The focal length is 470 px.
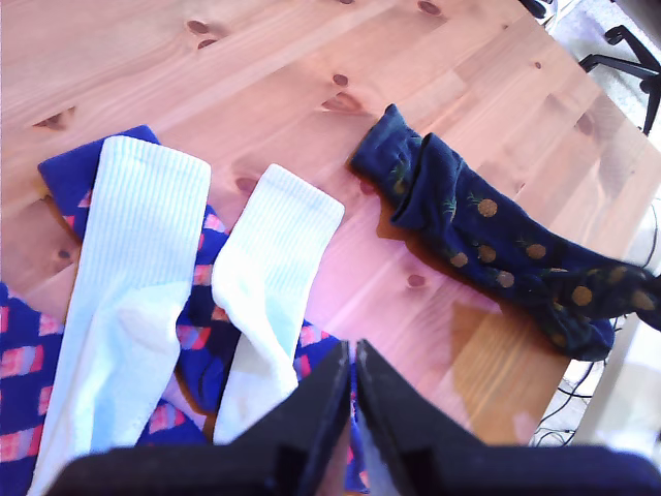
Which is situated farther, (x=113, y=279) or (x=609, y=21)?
(x=609, y=21)

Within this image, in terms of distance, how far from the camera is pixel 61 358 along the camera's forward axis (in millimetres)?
254

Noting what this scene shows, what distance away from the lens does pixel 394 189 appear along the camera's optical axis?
390 millimetres

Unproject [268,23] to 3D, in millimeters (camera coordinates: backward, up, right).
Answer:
(-425, 209, -63)

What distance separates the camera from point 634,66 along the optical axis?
210.8 cm

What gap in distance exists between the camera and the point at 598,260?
0.371 meters

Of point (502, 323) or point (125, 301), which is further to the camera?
point (502, 323)

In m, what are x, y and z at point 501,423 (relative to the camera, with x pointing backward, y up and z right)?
(-0.364, -0.131, 0.127)

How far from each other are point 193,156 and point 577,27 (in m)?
2.524

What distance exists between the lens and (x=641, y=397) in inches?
16.06

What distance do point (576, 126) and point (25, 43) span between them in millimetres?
551

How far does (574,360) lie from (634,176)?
279 mm

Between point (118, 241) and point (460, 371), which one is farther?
point (460, 371)

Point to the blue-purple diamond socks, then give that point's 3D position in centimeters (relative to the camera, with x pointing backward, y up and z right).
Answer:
(32, 372), at (-24.5, -6.2, -15.9)

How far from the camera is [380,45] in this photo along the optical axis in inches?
18.62

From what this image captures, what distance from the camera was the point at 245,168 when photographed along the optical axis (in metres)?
0.360

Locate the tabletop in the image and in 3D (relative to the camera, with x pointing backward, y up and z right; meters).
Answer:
(258, 61), at (-0.405, 0.166, -0.068)

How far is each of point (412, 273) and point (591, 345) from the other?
0.170 m

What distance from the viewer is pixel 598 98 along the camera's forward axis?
1.955 ft
